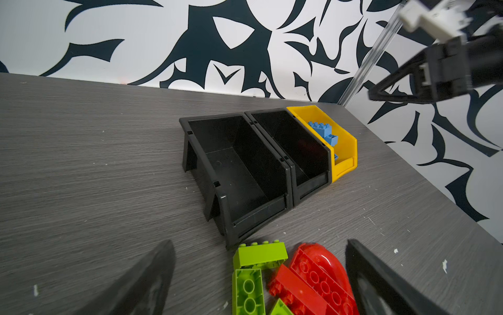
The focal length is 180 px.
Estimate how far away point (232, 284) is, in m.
0.206
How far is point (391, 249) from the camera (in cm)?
32.8
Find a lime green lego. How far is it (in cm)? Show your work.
Location: (264, 256)
Endpoints: (233, 259), (287, 252)
Apparent size = sqrt((287 - 233)^2 + (259 - 252)^2) = 54 px
Physical size ≈ 6.9 cm
Depth = focal length * physical size / apparent size = 180 * 6.9 / 54 = 23.0 cm
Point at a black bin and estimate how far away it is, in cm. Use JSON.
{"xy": [241, 173], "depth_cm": 33.5}
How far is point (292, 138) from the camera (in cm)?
40.4
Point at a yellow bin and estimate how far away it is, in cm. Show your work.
Location: (308, 114)
Endpoints: (310, 105), (350, 171)
Apparent size = sqrt((350 - 310)^2 + (171 - 105)^2) = 77 px
Physical size ≈ 18.8 cm
Depth = focal length * physical size / apparent size = 180 * 18.8 / 77 = 43.9 cm
